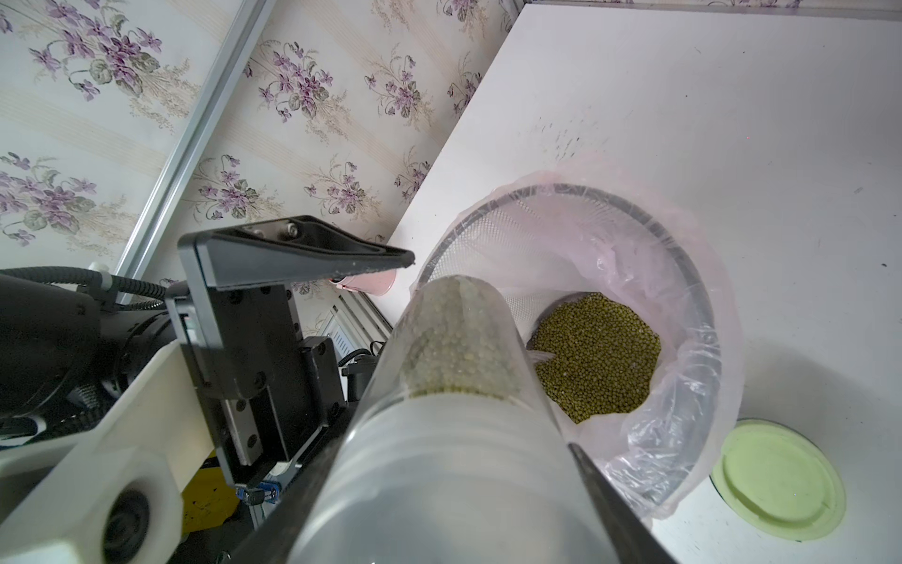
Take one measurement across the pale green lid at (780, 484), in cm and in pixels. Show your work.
Real size ≈ 7.8 cm
Edge pixels: (759, 528), (804, 437)
Apparent size = √((804 - 759)² + (528 - 437)²) = 102 px
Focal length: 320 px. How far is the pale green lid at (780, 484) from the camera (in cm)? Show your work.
Distance from the camera = focal length × real size / apparent size = 320 × 7.8 / 102 = 24.5 cm
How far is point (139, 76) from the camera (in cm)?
41.8
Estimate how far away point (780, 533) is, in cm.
25.0
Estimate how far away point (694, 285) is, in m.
0.183
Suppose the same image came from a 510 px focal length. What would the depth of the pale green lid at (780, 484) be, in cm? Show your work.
Distance from the camera = focal length × real size / apparent size = 510 × 7.8 / 102 = 39.0 cm
